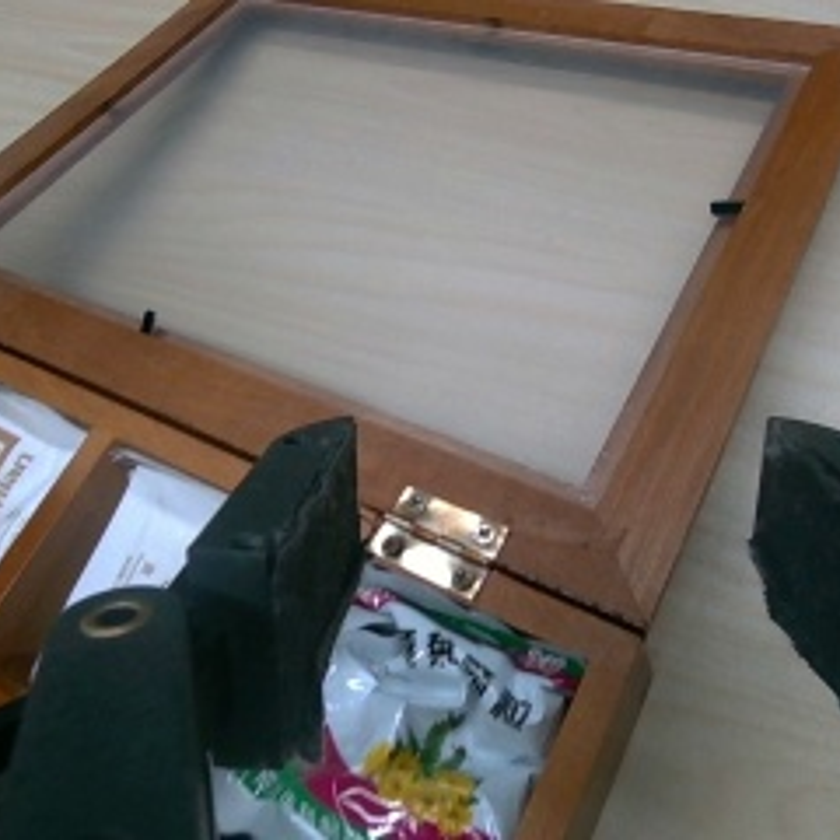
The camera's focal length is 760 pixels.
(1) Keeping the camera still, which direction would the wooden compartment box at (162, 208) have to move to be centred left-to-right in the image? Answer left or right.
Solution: right
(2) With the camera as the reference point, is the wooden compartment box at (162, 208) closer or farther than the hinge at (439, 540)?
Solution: farther
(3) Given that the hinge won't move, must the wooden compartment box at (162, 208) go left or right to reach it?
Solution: right
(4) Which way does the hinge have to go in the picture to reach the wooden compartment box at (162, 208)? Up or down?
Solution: up
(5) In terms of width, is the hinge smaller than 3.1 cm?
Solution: yes
